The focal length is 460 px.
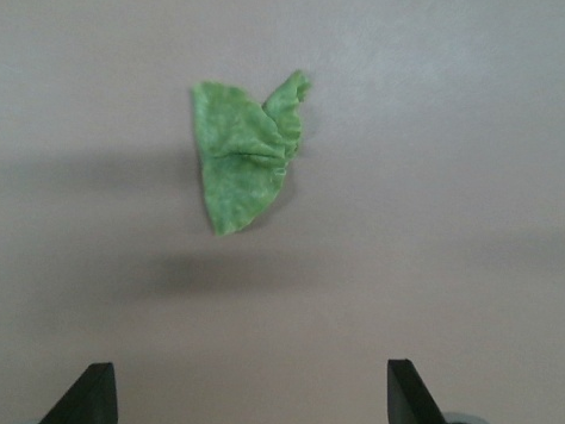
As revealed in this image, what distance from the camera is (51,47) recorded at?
0.35 meters

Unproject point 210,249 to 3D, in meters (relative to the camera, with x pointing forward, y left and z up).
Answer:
(0.382, 0.059, -0.031)

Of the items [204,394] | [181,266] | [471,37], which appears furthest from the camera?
[204,394]

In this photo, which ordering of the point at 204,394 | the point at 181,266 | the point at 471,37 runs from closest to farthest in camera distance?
the point at 471,37, the point at 181,266, the point at 204,394

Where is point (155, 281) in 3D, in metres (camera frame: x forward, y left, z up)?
(0.389, 0.107, -0.059)

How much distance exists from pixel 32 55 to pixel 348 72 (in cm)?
24.4

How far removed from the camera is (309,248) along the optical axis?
37.9cm

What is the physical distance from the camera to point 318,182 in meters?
0.37

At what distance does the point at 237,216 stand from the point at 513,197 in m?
0.22

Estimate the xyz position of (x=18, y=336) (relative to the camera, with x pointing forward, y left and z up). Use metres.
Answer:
(0.404, 0.231, -0.109)

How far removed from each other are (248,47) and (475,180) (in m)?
0.20

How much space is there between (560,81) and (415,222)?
0.499 feet

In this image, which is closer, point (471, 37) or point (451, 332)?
point (471, 37)

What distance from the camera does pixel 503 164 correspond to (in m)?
0.36

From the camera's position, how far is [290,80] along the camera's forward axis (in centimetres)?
34.9

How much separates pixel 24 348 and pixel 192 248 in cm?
17.9

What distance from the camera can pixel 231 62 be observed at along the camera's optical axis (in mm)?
349

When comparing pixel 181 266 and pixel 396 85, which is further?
pixel 181 266

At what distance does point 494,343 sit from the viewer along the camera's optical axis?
0.39 metres

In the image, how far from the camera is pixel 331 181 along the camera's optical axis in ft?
1.20

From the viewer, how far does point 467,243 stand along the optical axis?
37.5cm

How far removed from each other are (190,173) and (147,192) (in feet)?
0.13
